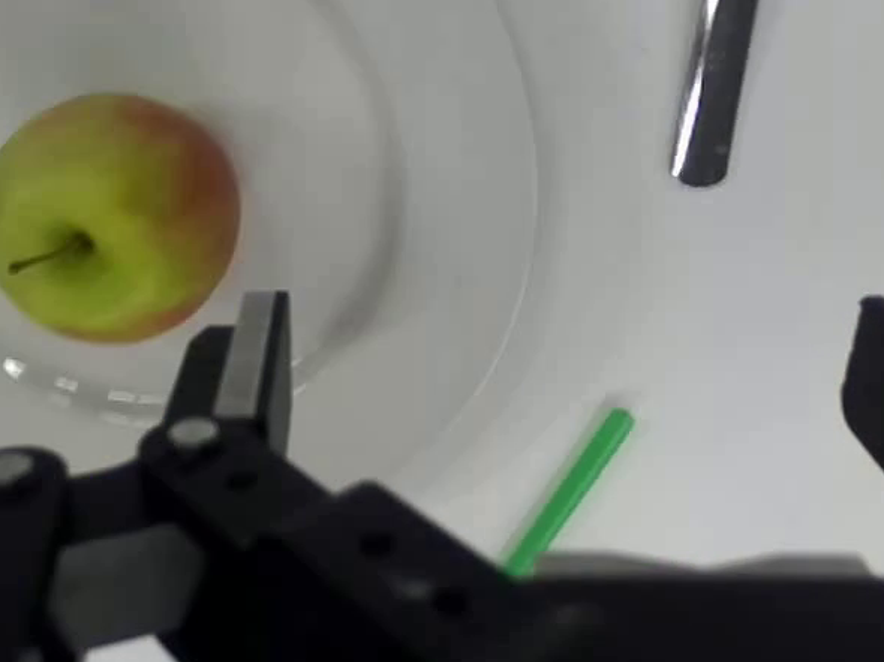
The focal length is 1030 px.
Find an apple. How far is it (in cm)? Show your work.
Location: (108, 190)
Edge pixels: (109, 93), (109, 342)
Size in the image = 342 − 93 = 249 px
Actual size ≈ 7.1 cm
Distance from the camera = focal length × actual size ÷ size in the image = 1030 × 7.1 ÷ 249 = 29.4 cm
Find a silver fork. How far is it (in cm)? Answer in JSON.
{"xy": [727, 14], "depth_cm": 27.3}
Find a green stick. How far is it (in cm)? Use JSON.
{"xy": [621, 423], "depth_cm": 32.3}
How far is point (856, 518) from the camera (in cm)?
32.8
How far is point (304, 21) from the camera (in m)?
0.281
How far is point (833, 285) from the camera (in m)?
0.300
